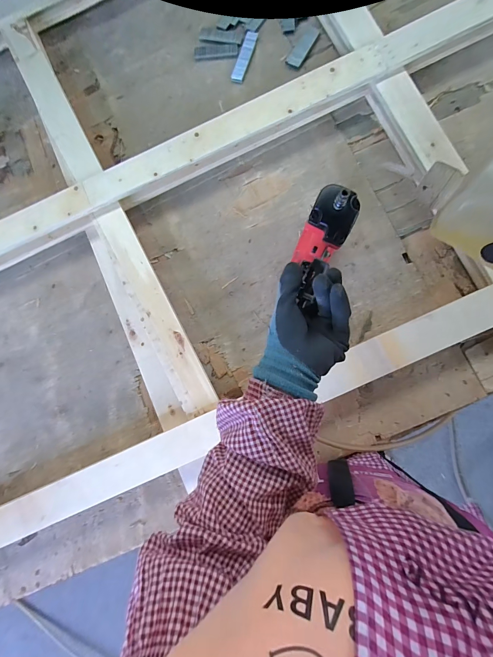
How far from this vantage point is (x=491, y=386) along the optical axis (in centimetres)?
57.2

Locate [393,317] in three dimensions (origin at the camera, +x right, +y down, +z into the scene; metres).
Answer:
(0.304, -0.023, 0.601)

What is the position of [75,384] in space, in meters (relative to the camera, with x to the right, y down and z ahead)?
(-0.378, 0.123, 0.640)

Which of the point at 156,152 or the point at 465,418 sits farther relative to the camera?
the point at 465,418

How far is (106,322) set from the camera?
65.3 cm

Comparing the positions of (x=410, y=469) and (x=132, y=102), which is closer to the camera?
(x=132, y=102)

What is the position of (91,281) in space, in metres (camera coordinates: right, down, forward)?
(-0.357, -0.109, 0.668)

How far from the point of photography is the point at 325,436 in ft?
1.942

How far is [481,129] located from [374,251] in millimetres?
348

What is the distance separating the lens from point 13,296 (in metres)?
0.682

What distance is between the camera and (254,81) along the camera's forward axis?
27.27 inches

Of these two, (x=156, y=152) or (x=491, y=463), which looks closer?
(x=156, y=152)

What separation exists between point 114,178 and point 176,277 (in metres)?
0.244

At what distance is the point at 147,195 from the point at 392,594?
747 mm

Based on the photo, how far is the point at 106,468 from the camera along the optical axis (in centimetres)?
54.4

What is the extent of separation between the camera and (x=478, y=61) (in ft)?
2.121

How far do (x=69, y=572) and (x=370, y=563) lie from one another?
2.256ft

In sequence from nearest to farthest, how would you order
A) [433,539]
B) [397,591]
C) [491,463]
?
[397,591] < [433,539] < [491,463]

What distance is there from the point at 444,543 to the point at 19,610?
5.618 feet

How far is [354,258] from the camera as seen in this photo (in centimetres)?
62.1

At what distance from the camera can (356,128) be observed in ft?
2.156

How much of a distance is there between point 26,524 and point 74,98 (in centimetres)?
97.0

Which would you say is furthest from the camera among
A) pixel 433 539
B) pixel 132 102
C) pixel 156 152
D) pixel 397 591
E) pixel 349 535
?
pixel 132 102
